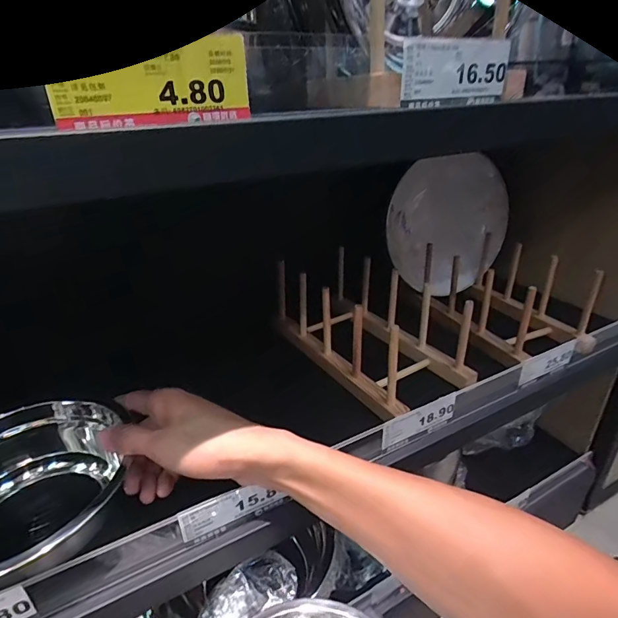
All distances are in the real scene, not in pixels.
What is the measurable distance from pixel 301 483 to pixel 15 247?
1.659 ft

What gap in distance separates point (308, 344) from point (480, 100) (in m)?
0.340

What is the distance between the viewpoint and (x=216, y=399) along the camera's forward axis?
1.980 feet

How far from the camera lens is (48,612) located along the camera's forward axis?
0.288 m

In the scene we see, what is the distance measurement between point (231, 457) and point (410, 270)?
0.471 m

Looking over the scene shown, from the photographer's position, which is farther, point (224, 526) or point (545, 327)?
point (545, 327)

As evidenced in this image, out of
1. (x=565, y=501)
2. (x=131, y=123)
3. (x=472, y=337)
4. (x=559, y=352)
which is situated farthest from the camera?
(x=565, y=501)

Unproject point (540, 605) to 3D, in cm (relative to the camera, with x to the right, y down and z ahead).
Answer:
(13.3, 17.1, 23.8)

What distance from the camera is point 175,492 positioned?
32.8 centimetres

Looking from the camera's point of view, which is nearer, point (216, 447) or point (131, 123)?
point (131, 123)

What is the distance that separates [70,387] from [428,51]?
0.583m

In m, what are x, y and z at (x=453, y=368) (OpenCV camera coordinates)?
(0.169, 0.069, 0.482)

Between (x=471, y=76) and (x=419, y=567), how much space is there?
0.324 m

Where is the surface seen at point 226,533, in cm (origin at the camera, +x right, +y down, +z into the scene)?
(-6.8, 18.5, 33.9)

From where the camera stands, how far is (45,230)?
1.866ft

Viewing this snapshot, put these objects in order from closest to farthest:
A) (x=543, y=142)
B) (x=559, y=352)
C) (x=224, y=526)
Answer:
1. (x=224, y=526)
2. (x=543, y=142)
3. (x=559, y=352)

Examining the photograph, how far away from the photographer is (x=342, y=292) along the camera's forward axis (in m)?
0.651

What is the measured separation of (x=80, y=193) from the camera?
58.1 centimetres

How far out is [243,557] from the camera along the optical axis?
1.203 ft

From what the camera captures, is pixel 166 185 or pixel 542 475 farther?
pixel 542 475

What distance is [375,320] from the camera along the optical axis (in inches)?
23.28

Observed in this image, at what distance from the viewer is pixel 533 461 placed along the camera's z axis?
0.921m

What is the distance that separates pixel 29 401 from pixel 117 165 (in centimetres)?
34.5
